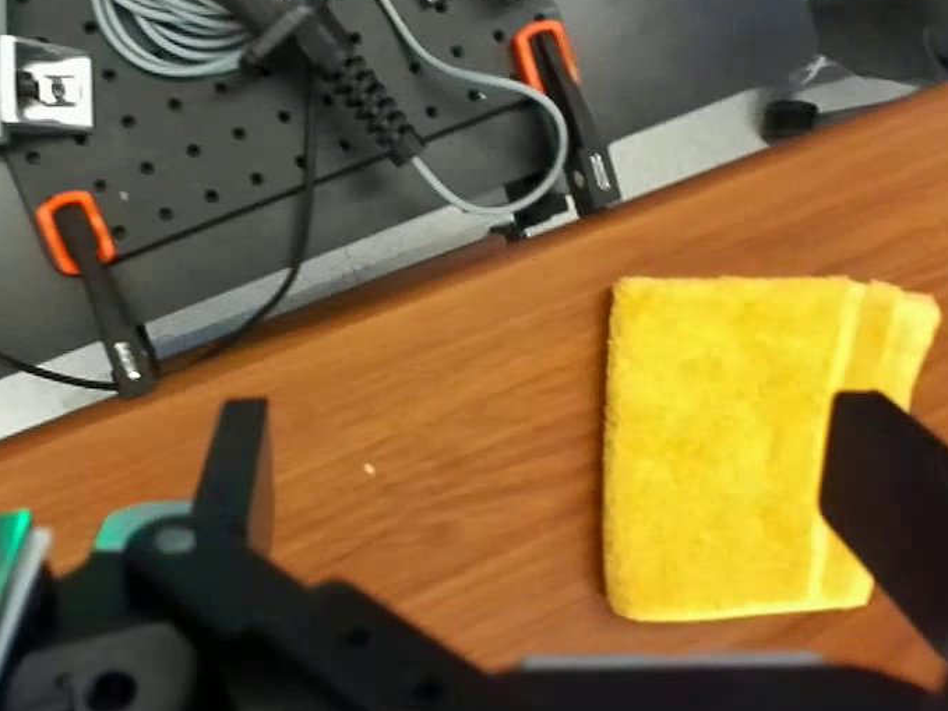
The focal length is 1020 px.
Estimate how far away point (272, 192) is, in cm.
53.8
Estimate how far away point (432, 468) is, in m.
0.524
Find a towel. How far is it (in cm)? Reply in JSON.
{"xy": [739, 351], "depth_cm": 51.5}
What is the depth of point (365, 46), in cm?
53.5
